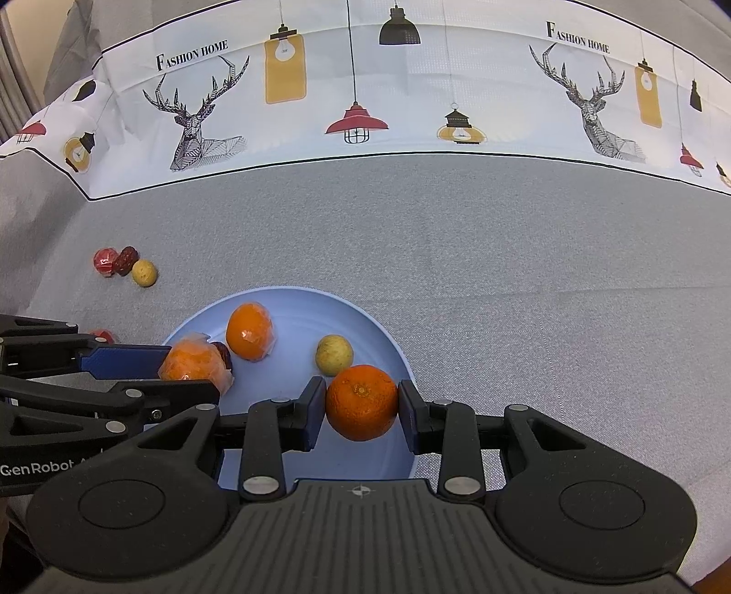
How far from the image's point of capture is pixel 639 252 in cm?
27.4

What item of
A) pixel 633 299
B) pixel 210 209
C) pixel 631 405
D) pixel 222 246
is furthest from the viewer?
pixel 210 209

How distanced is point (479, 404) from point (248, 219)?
281 mm

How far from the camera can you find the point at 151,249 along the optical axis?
0.327m

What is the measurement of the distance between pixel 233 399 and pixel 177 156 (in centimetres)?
39.8

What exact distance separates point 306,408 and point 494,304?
0.641 ft

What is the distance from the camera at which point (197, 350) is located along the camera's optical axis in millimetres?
165

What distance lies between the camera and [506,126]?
0.396m

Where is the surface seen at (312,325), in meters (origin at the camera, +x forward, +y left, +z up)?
(0.247, 0.037, -0.013)

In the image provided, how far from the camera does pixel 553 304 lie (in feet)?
0.822

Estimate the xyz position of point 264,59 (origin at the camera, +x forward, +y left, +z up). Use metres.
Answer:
(0.392, 0.146, 0.364)

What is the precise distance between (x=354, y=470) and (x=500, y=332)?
14.3 centimetres

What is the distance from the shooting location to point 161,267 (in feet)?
1.019

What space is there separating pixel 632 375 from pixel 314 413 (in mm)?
249

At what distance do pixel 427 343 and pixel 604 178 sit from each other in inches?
13.73

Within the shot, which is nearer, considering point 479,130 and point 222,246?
point 222,246

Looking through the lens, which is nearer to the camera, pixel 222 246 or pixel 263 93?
pixel 222 246

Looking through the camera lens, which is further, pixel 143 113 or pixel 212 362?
pixel 143 113

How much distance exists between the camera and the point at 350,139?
15.78 inches

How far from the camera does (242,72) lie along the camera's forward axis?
0.401m

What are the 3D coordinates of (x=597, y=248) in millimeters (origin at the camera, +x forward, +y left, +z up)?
(281, -233, 59)

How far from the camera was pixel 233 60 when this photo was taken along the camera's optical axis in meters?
0.393

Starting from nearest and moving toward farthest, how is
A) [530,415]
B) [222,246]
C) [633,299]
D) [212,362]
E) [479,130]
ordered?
1. [530,415]
2. [212,362]
3. [633,299]
4. [222,246]
5. [479,130]
